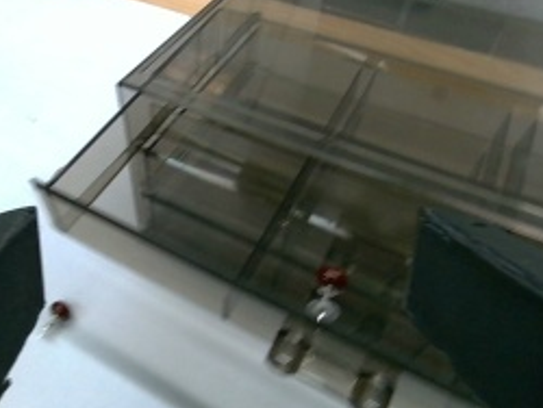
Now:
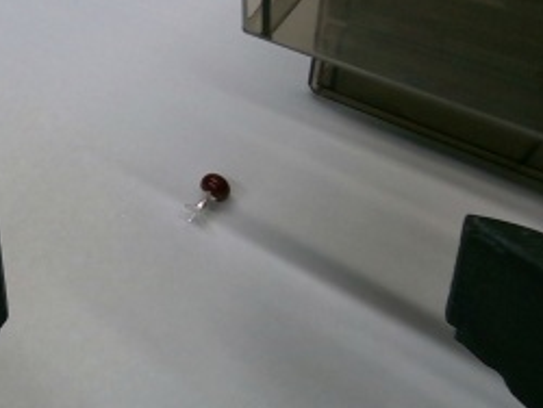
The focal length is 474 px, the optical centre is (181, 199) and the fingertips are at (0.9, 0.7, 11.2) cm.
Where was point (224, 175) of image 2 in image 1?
[66, 303]
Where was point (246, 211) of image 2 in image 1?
[84, 327]
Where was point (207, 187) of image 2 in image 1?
[55, 312]
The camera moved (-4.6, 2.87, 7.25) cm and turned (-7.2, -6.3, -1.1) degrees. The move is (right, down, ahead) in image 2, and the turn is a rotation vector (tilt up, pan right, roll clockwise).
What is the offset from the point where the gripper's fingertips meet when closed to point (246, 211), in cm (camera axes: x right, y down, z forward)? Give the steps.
Match in image 1: (84, 327)
Lens distortion: small
Without the rotation = (84, 327) rotated by (7.2, 6.3, 1.1) degrees = (137, 262)
Disparity in x = 137 − 246 = -109 px
Pixels from centre = 137 − 181 = -44 px
Depth = (focal length × move right − pixels from centre × move ahead) ÷ disparity = (474 × (-4.6) − (-44) × 7.25) ÷ (-109) = (-2180.4 − (-319)) ÷ (-109) = -1861.4 ÷ (-109) = 17.1 cm
Right of the camera = (x − centre x) × depth ÷ focal length = (246 − 181) × 17.1 ÷ 474 = 2.3 cm
Down from the camera = (y − centre y) × depth ÷ focal length = (211 − 199) × 17.1 ÷ 474 = 0.4 cm
From the fingertips = (right, down, depth) − fingertips = (2.3, 0.4, 17.1) − (0.9, 0.7, 11.2) = (1.4, -0.3, 5.9) cm
Is that point where the fingertips would close? no
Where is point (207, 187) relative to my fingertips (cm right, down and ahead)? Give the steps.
Match in image 1: (55, 312)
Lens distortion: small
Without the rotation = (55, 312) rotated by (7.2, 6.3, 1.1) degrees = (110, 247)
Disparity in x = 110 − 207 = -97 px
Pixels from centre = 110 − 181 = -71 px
Depth = (focal length × move right − pixels from centre × move ahead) ÷ disparity = (474 × (-4.6) − (-71) × 7.25) ÷ (-97) = (-2180.4 − (-514.75)) ÷ (-97) = -1665.65 ÷ (-97) = 17.2 cm
Right of the camera = (x − centre x) × depth ÷ focal length = (207 − 181) × 17.2 ÷ 474 = 0.9 cm
Down from the camera = (y − centre y) × depth ÷ focal length = (187 − 199) × 17.2 ÷ 474 = -0.4 cm
From the fingertips = (right, down, depth) − fingertips = (0.9, -0.4, 17.2) − (0.9, 0.7, 11.2) = (0.0, -1.1, 6.0) cm
Is that point where the fingertips would close? no
